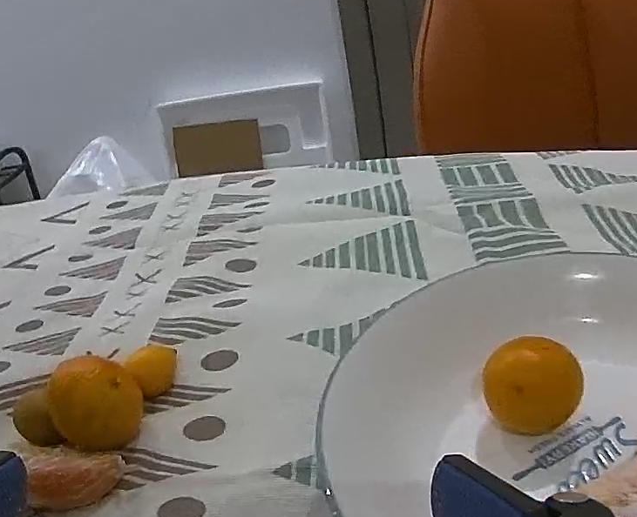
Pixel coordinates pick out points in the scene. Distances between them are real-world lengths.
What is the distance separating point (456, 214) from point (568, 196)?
0.272ft

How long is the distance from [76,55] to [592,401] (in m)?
1.796

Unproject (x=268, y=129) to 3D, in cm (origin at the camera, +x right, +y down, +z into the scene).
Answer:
(-13.0, -35.3, 174.8)

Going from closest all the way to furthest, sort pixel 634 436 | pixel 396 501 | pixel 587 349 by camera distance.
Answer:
pixel 396 501 < pixel 634 436 < pixel 587 349

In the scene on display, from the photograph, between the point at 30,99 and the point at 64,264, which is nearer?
the point at 64,264

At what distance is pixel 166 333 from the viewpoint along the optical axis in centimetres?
33.2

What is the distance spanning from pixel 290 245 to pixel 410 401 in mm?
185

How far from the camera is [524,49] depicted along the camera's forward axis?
0.705 metres

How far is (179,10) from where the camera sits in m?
1.643

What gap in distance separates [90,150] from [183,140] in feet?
0.850

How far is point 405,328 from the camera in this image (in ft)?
0.868

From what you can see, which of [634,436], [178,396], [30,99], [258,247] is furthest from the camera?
[30,99]

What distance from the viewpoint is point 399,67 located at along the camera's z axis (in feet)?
5.448

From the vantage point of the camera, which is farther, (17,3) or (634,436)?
(17,3)

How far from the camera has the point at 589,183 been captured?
17.53 inches

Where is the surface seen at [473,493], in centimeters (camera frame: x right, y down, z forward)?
(2.9, 4.1, 11.0)

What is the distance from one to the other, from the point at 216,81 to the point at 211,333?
151.0 cm

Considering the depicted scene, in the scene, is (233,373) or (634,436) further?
(233,373)

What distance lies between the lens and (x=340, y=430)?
21.3 centimetres

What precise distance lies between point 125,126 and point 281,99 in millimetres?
471

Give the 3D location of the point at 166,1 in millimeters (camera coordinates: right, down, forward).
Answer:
(-391, -704, 1634)

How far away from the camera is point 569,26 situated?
0.717 meters

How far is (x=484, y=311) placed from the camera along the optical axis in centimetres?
27.7
